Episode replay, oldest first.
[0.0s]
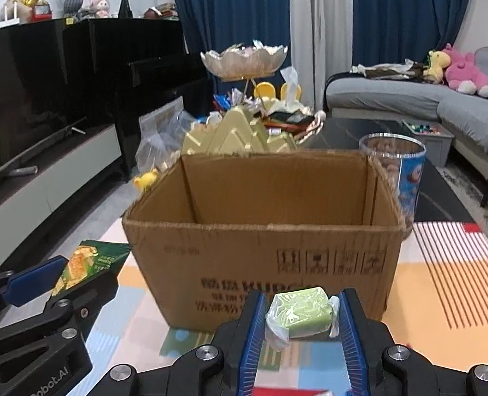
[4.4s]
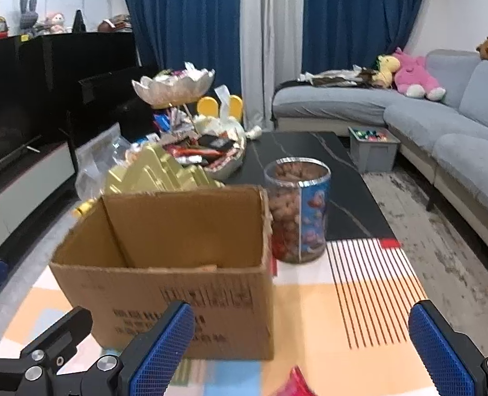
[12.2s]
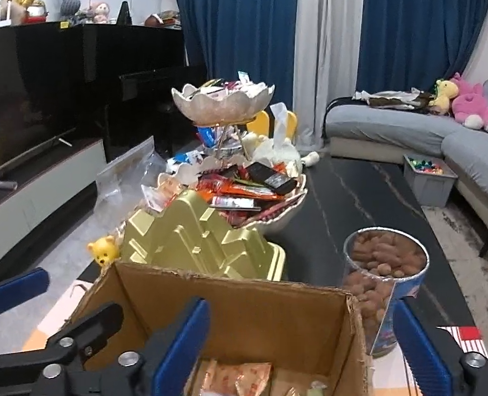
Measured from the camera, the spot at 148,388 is seven centimetres away.
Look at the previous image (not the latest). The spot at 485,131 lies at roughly one hundred twelve centimetres from the camera.
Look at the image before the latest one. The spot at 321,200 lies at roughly forty centimetres from the camera.
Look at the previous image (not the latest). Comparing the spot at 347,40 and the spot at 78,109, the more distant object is the spot at 347,40.
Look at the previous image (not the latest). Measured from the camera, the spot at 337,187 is sixty-seven centimetres away.
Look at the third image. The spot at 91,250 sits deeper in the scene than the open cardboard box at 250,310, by nineteen centimetres.
